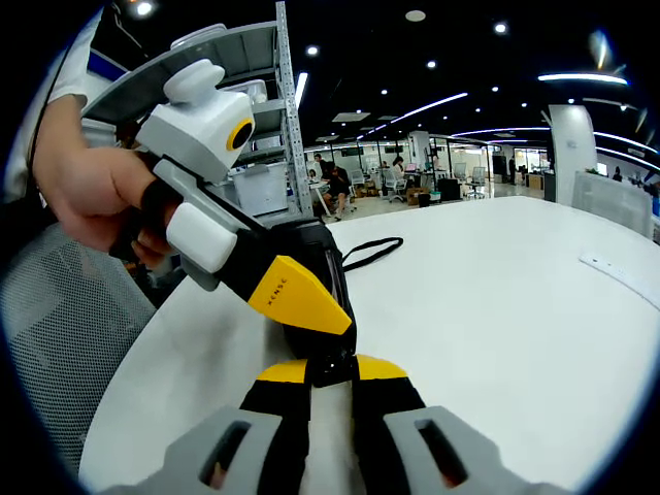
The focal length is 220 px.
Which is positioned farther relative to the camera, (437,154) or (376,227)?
(437,154)

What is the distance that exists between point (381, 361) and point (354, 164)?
19.304ft

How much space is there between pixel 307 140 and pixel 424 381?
604.6 cm

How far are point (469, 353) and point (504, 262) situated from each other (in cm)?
16.4

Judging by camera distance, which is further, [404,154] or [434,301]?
[404,154]

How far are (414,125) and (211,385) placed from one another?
21.755 ft

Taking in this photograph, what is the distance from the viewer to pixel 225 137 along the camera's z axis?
113mm

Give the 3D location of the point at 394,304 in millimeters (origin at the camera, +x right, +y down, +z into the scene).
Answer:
(53, 44, 180)

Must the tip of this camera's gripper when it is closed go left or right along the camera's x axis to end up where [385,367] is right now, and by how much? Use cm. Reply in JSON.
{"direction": "right", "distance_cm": 1.9}

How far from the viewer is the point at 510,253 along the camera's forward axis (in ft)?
0.731

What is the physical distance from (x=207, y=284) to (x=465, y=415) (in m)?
0.148

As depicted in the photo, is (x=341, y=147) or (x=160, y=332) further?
(x=341, y=147)

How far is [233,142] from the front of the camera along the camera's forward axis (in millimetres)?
128

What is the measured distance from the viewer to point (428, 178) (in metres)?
4.345

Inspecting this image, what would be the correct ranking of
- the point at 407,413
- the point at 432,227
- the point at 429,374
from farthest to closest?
the point at 432,227
the point at 429,374
the point at 407,413

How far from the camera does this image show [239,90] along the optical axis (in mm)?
835

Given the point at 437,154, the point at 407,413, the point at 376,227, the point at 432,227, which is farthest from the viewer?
the point at 437,154

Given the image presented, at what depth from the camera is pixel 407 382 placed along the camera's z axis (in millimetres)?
74

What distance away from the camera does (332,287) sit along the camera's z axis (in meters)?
0.121

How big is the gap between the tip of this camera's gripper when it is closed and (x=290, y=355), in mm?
39

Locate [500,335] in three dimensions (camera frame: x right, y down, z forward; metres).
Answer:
(0.119, 0.058, 0.113)

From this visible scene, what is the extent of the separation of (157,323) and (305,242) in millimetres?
224

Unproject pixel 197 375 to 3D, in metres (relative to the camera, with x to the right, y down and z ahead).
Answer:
(-0.101, 0.090, 0.120)

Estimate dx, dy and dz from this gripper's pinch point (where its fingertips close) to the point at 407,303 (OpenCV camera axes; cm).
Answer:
(6.0, -1.9, 5.2)

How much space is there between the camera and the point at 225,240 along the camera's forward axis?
3.16 inches

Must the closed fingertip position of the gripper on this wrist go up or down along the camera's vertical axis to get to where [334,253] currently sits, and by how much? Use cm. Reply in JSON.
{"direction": "up", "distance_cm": 6.3}

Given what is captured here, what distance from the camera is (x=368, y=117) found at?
478.7 centimetres
